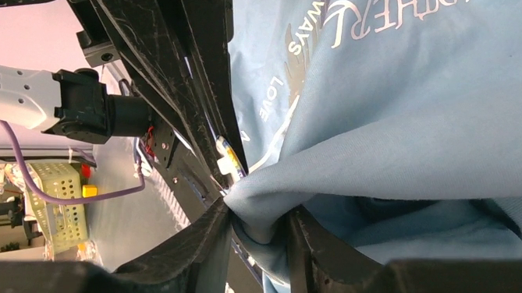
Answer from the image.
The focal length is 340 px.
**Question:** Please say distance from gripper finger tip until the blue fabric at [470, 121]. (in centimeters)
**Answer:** 8.7

